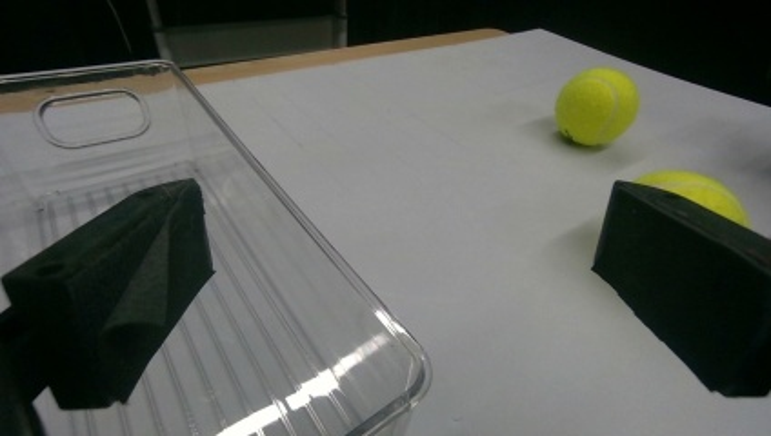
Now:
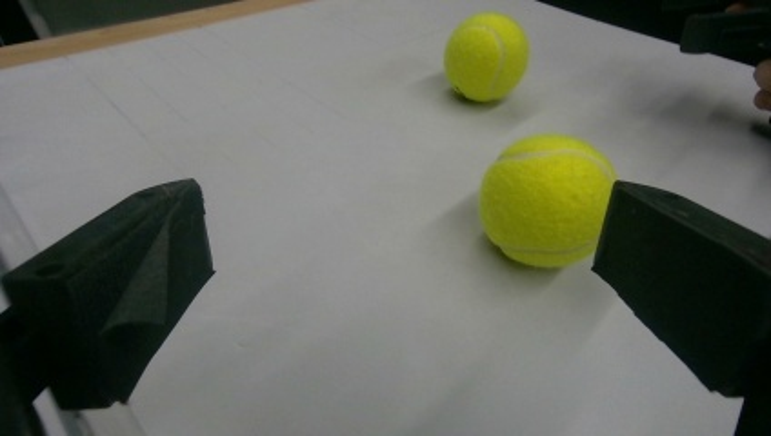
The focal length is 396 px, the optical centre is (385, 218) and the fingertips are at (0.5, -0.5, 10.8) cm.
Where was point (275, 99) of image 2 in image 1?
[402, 126]
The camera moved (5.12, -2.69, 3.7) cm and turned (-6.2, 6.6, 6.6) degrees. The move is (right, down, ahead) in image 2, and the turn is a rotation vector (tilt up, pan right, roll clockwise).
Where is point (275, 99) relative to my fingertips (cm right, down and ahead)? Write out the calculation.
In image 1: (402, 126)
Lens distortion: small
With the camera's turn undone = (402, 126) rotated by (6.2, -6.6, -6.6) degrees = (343, 80)
Disparity in x = 343 - 275 = 68 px
Pixels from centre = 343 - 385 = -42 px
Depth = (focal length · move right - pixels from centre · move ahead) / disparity = (396 · 5.12 - (-42) · 3.7) / 68 = (2027.52 - (-155.4)) / 68 = 2182.92 / 68 = 32.1 cm
Right of the camera = (x - centre x) · depth / focal length = (275 - 385) · 32.1 / 396 = -8.9 cm
Down from the camera = (y - centre y) · depth / focal length = (99 - 218) · 32.1 / 396 = -9.6 cm
Offset = (right, down, depth) - fingertips = (-8.9, -9.6, 32.1) - (0.5, -0.5, 10.8) = (-9.4, -9.1, 21.3) cm
Would closing now pinch that exact spot? no
